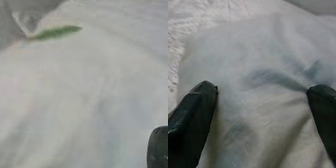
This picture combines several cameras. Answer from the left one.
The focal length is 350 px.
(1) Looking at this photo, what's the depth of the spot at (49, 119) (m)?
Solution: 0.208
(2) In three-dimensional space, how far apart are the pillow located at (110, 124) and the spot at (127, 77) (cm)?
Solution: 3.9
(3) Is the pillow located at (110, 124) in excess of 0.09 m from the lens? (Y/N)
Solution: Y
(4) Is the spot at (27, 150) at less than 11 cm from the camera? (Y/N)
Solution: N
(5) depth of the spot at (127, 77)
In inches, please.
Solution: 9.0
